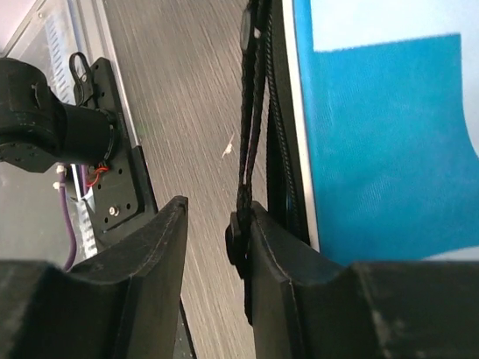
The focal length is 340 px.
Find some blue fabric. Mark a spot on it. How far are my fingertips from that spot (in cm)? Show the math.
Where the fingertips would meet: pixel (214, 205), depth ≈ 14.9 cm
Blue fabric: pixel (405, 191), depth ≈ 10.2 cm
Ahead = object depth − fingertip depth = 10.2 − 14.9 = -4.7 cm
Right of the fingertips ≈ 5.8 cm
Down from the fingertips ≈ -1.0 cm
Straight-line distance = √(ahead² + right² + down²) = √((-4.7)² + 5.8² + (-1.0)²) = 7.5 cm
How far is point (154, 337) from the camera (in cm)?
7.8
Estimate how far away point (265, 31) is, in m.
0.11
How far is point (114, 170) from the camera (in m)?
0.37
